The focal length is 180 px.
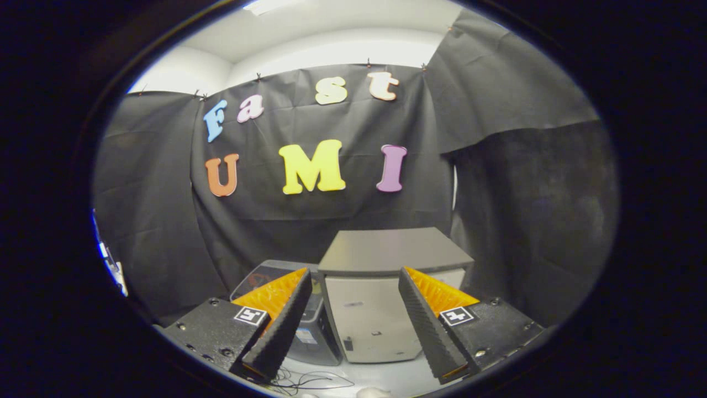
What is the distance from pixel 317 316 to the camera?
0.443 meters

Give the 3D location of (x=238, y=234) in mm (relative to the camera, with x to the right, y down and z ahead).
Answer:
(-807, 262, 981)

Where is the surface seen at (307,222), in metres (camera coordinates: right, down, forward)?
(-0.292, 0.142, 0.980)

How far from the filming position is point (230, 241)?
97.5 cm

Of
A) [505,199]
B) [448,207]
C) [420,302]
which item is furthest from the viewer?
[448,207]

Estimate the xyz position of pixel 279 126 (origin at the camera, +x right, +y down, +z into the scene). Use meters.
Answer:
(-0.468, -0.500, 0.888)

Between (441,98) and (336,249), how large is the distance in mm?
929

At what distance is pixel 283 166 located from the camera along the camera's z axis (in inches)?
36.56

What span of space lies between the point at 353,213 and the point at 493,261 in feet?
2.534

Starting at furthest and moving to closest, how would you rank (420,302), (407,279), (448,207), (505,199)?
(448,207), (505,199), (407,279), (420,302)

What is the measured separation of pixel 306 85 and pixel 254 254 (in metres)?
1.317

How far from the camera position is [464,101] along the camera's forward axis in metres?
0.521

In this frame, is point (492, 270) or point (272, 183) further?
point (272, 183)

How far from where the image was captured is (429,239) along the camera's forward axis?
18.85 inches

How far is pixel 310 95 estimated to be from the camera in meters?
0.867

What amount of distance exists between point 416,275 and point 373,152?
0.876 meters

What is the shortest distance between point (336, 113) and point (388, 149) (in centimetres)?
38.0

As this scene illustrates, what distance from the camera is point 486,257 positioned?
60.7 centimetres

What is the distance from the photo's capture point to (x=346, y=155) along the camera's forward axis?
923 millimetres

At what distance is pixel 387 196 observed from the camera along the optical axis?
0.973 meters

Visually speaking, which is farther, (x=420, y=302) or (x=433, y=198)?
(x=433, y=198)

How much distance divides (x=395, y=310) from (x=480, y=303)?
15.74 inches

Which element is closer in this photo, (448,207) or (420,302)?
(420,302)
